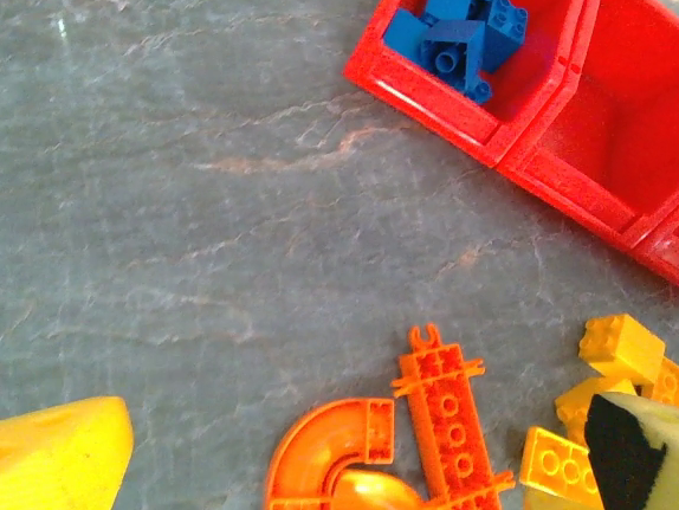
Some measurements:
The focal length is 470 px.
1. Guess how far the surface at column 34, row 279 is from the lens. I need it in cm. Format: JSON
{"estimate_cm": 23.0}
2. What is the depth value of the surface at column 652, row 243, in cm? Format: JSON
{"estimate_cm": 32.3}
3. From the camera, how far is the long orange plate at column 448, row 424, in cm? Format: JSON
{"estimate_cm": 26.0}
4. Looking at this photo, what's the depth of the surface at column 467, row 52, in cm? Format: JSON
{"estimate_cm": 29.3}
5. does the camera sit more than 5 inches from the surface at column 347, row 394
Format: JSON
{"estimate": true}
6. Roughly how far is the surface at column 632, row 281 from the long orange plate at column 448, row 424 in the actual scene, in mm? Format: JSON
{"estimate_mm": 215}
